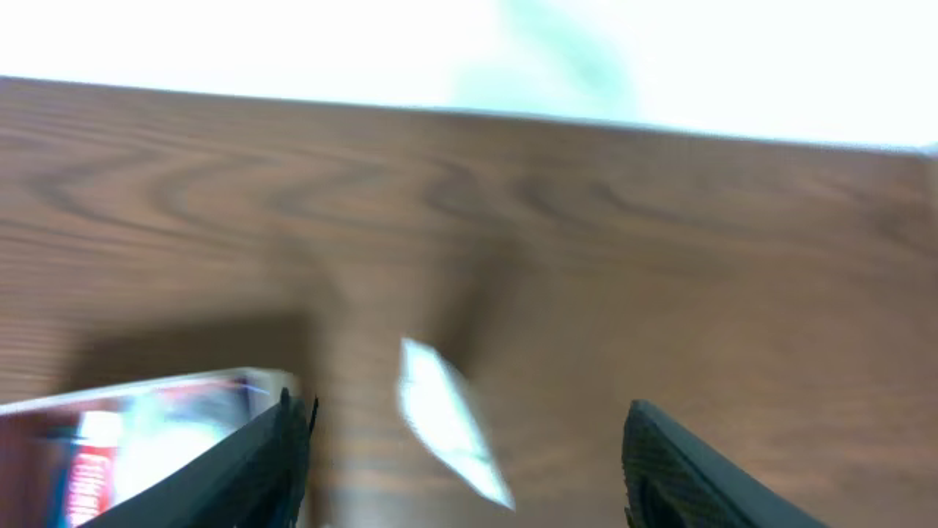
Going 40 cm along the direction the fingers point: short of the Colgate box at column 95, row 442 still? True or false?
False.
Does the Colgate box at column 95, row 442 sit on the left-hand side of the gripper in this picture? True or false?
True.
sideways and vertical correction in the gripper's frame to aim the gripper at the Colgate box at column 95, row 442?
Left 27.5 cm / down 19.6 cm.
